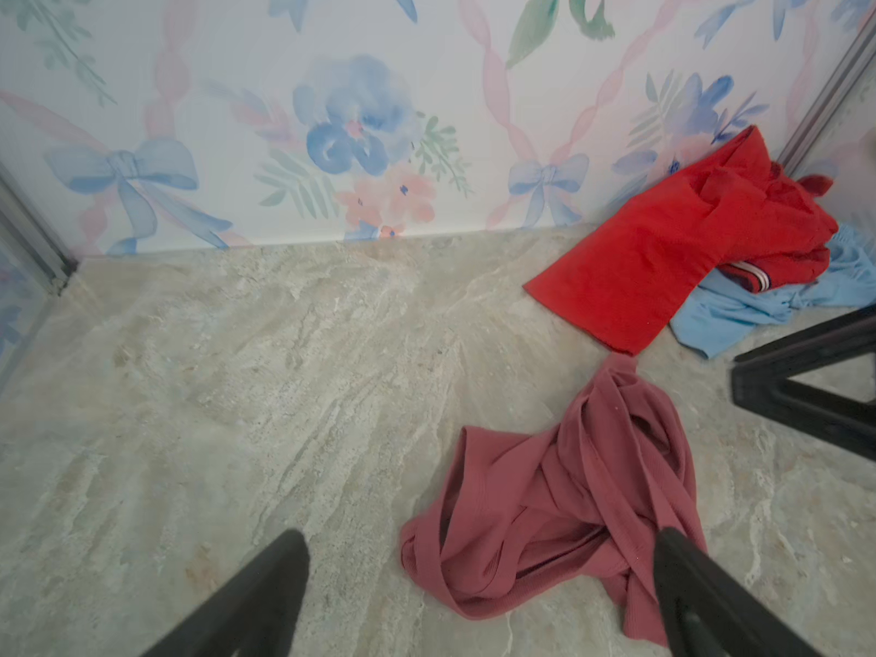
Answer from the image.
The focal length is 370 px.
whats the distance to the cloth @ (553, 505) from the gripper fingers
A rough figure will do. It's 0.26 m.
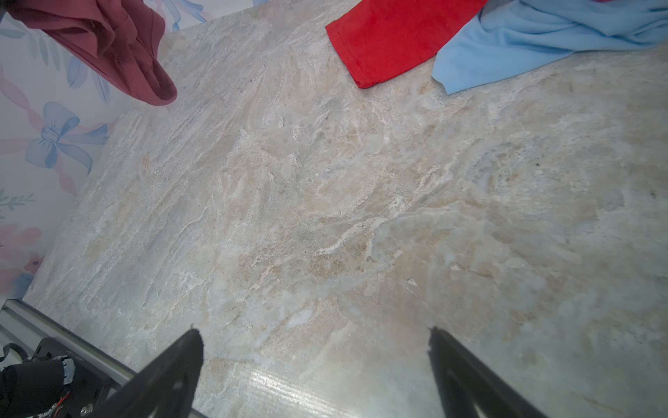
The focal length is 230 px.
whats the distance to the cloth @ (518, 37) from the gripper fingers
A rough figure will do. It's 0.37 m.
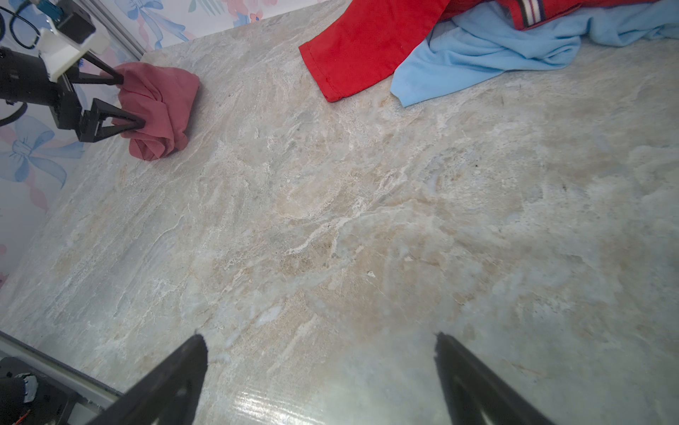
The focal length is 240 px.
whats the distance to the red garment @ (359, 50) from the gripper fingers
A rough figure will do. It's 0.42 m.
